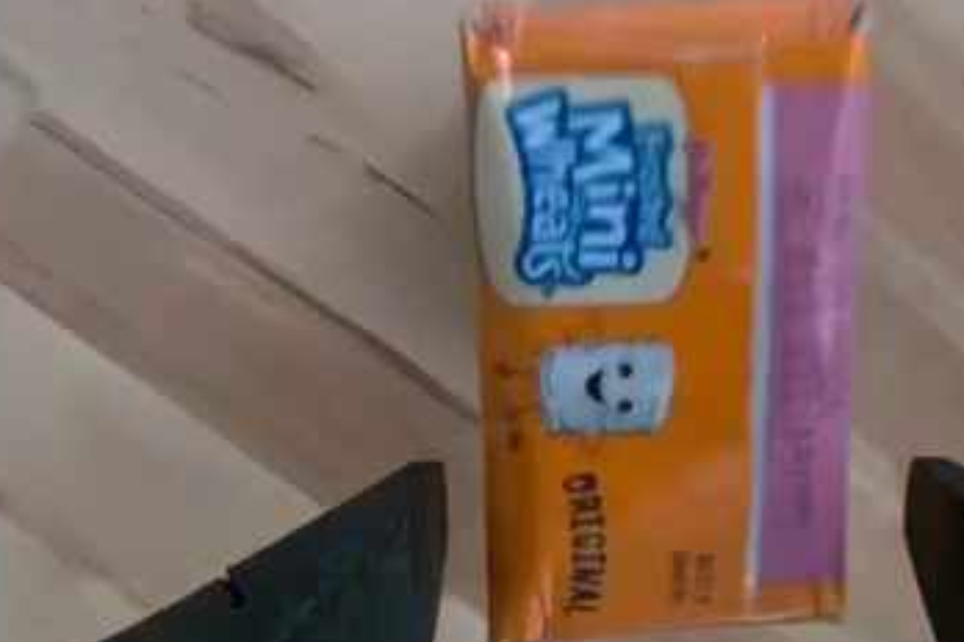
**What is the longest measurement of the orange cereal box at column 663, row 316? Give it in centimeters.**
Around 6.8 cm long.

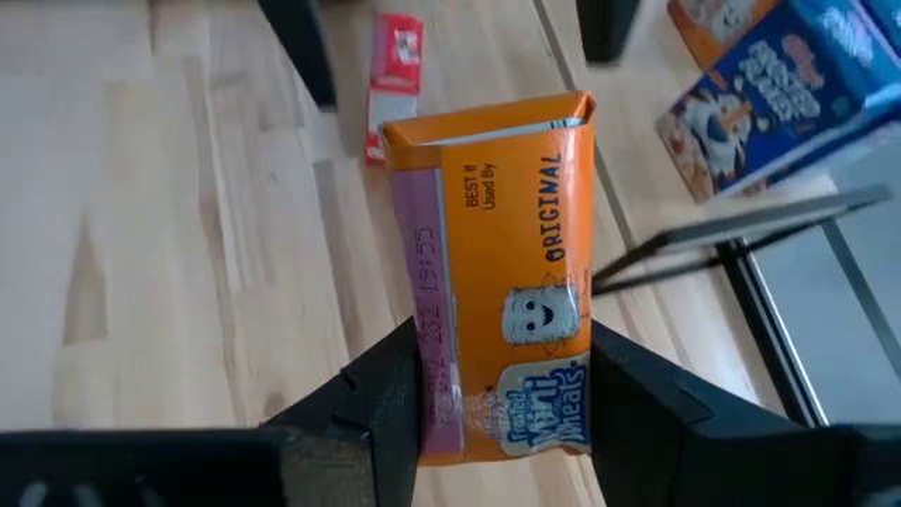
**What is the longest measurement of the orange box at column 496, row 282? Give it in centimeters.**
Around 6.7 cm long.

